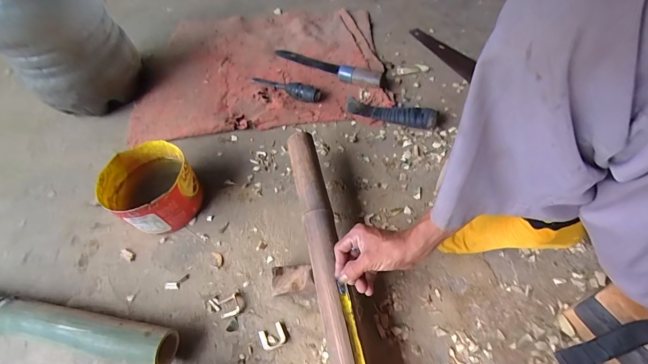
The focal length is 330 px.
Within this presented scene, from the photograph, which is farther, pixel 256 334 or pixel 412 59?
pixel 412 59

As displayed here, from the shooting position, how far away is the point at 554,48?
0.168 m

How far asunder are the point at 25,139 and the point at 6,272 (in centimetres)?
35.5

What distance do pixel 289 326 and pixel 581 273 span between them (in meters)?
0.463

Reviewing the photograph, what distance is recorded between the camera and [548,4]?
167mm

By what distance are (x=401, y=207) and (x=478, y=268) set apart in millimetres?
158

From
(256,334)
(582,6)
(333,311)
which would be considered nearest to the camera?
(582,6)

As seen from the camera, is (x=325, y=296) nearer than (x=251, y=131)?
Yes

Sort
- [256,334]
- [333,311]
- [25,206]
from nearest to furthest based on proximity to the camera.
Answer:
[333,311] → [256,334] → [25,206]

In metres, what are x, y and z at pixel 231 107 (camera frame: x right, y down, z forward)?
(-0.212, -0.170, 0.744)

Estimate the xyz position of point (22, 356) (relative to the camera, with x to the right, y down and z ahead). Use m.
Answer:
(-0.454, 0.263, 0.492)

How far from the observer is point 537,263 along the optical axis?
20.81 inches

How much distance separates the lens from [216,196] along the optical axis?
25.11 inches

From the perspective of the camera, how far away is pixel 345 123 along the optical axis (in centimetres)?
71.1

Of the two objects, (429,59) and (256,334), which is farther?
(429,59)

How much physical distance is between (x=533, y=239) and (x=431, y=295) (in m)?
0.169

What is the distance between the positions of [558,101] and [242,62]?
772mm

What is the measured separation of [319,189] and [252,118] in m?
0.283

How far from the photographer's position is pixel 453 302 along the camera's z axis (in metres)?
0.507

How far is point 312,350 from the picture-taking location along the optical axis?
48.3cm

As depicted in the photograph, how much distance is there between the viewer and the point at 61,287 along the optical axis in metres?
0.550

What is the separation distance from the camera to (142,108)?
778 millimetres

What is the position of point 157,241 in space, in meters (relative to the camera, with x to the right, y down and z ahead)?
(-0.304, 0.109, 0.598)
